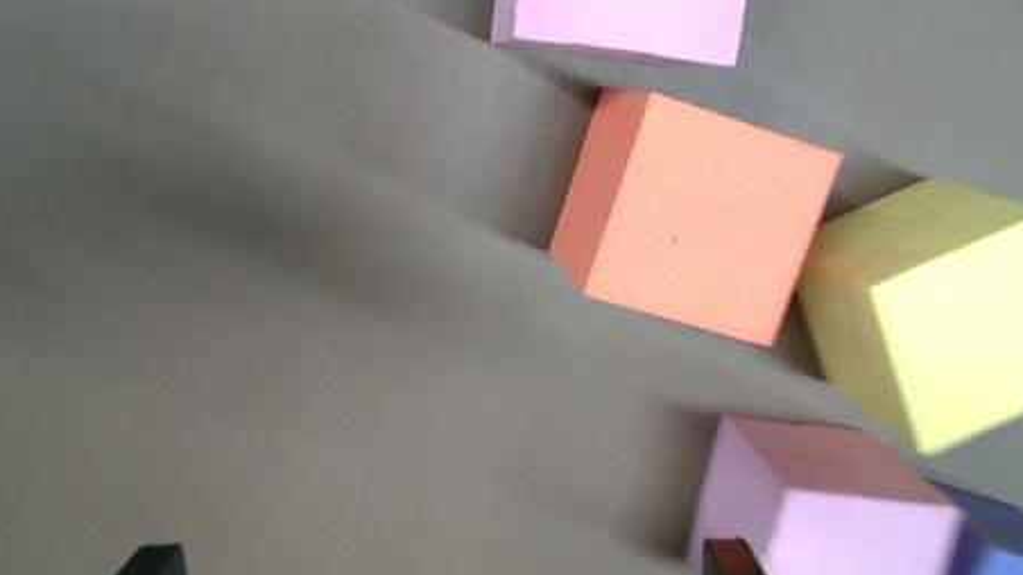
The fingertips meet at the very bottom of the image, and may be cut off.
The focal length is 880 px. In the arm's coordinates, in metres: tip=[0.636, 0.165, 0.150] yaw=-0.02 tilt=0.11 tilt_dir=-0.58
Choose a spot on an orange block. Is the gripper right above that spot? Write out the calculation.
Orange block: at (693, 207)
Going straight down, the gripper lands at: (431, 330)
Error right in the picture: about 0.073 m
Error up in the picture: about 0.051 m
Picture right, in the arm's axes = (cos(yaw), sin(yaw)) = (cos(-0.02), sin(-0.02)) = (1.000, -0.020)
Picture up, in the arm's axes = (-sin(yaw), cos(yaw)) = (0.020, 1.000)
Move = error right * picture right + error up * picture up = 0.073 * (1.000, -0.020) + 0.051 * (0.020, 1.000) = (0.074, 0.050) m
New position = tip + move = (0.636, 0.165) + (0.074, 0.050) = (0.710, 0.215) m
Distance to move = sqrt(0.074^2 + 0.050^2) = 0.089 m
Lined up (within 0.02 m)? 0.089 >= 0.02, so no
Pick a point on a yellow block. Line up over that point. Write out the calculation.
Yellow block: at (940, 297)
Going straight down, the gripper lands at: (431, 330)
Error right in the picture: about 0.151 m
Error up in the picture: about 0.022 m
Picture right, in the arm's axes = (cos(yaw), sin(yaw)) = (cos(-0.02), sin(-0.02)) = (1.000, -0.020)
Picture up, in the arm's axes = (-sin(yaw), cos(yaw)) = (0.020, 1.000)
Move = error right * picture right + error up * picture up = 0.151 * (1.000, -0.020) + 0.022 * (0.020, 1.000) = (0.151, 0.019) m
New position = tip + move = (0.636, 0.165) + (0.151, 0.019) = (0.787, 0.184) m
Distance to move = sqrt(0.151^2 + 0.019^2) = 0.152 m
Lined up already (within 0.02 m)? 0.152 >= 0.02, so no
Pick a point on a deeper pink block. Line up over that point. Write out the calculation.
Deeper pink block: at (849, 530)
Going straight down, the gripper lands at: (431, 330)
Error right in the picture: about 0.128 m
Error up in the picture: about -0.053 m
Picture right, in the arm's axes = (cos(yaw), sin(yaw)) = (cos(-0.02), sin(-0.02)) = (1.000, -0.020)
Picture up, in the arm's axes = (-sin(yaw), cos(yaw)) = (0.020, 1.000)
Move = error right * picture right + error up * picture up = 0.128 * (1.000, -0.020) + (-0.053) * (0.020, 1.000) = (0.127, -0.056) m
New position = tip + move = (0.636, 0.165) + (0.127, -0.056) = (0.763, 0.109) m
Distance to move = sqrt(0.127^2 + (-0.056)^2) = 0.139 m
Lined up already (within 0.02 m)? 0.139 >= 0.02, so no
